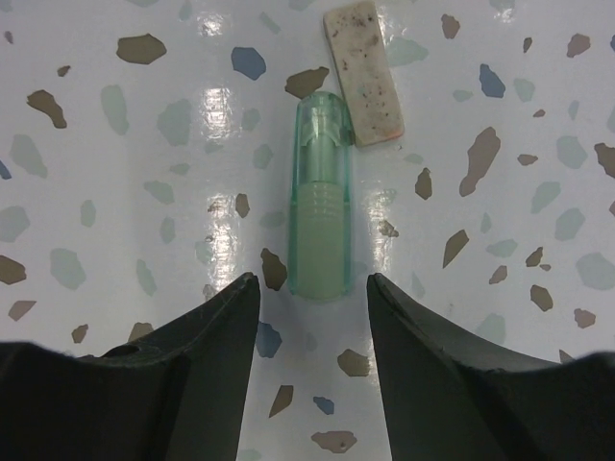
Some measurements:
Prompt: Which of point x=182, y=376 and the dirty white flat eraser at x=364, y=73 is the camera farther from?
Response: the dirty white flat eraser at x=364, y=73

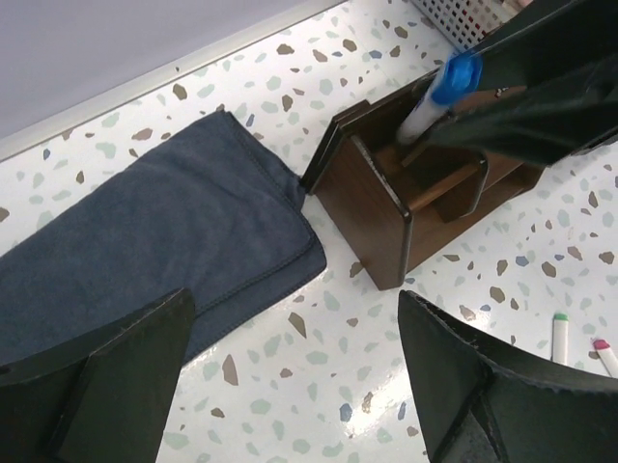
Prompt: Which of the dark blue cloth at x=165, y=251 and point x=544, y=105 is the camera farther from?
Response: the dark blue cloth at x=165, y=251

